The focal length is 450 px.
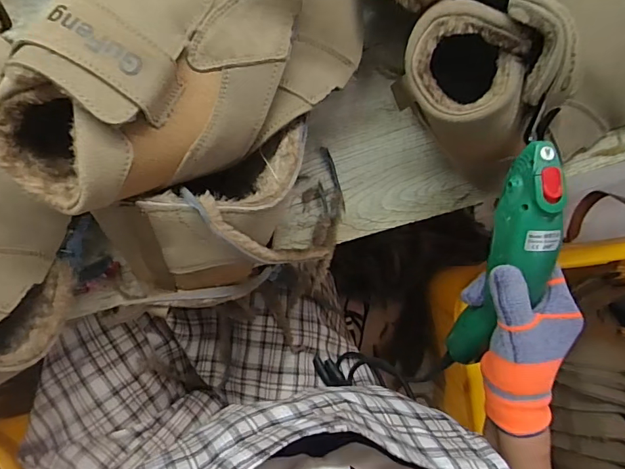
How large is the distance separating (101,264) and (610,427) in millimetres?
943

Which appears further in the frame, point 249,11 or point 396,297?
point 396,297

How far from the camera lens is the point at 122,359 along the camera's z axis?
0.428 meters

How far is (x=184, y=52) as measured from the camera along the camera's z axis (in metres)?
0.273

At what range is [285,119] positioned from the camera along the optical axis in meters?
0.313

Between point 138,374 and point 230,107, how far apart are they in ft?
0.965

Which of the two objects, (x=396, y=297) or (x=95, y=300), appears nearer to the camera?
(x=95, y=300)

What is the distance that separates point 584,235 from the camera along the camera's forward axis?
0.835m

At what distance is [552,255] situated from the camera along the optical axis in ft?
1.095

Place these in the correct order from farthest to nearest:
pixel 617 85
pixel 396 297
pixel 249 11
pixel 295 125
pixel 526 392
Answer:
1. pixel 396 297
2. pixel 617 85
3. pixel 526 392
4. pixel 295 125
5. pixel 249 11

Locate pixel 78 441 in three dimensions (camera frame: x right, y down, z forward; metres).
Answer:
(-0.225, 0.198, 0.418)

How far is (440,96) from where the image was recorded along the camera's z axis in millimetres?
307

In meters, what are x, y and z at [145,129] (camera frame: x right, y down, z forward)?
(-0.101, -0.063, 0.264)

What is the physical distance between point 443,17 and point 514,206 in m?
0.141

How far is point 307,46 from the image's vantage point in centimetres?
31.2

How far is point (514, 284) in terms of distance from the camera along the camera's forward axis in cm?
32.8

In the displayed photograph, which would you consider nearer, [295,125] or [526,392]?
[295,125]

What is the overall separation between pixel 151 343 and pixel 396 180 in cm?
29.3

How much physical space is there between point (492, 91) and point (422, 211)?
13.0 cm

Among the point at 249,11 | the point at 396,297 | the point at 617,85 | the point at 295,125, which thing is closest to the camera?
the point at 249,11

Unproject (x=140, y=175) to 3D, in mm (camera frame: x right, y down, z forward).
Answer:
(-107, -36, 273)

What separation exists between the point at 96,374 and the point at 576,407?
0.831 m

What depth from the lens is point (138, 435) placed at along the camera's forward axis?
1.434 feet
